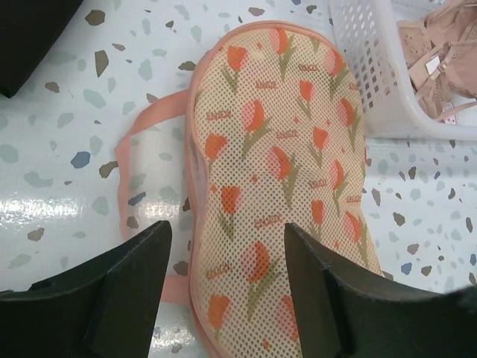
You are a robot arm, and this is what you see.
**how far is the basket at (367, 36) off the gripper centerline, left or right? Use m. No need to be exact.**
Should be 0.14 metres right.

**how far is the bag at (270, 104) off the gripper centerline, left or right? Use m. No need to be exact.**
Should be 0.03 metres right.

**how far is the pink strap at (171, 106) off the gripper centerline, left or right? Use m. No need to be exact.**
Should be 0.06 metres left.

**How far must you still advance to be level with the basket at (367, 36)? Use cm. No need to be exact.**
Approximately 23 centimetres.

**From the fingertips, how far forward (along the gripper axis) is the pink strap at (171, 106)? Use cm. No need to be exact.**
15 centimetres along the approach axis.

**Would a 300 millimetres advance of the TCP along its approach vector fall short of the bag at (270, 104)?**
no

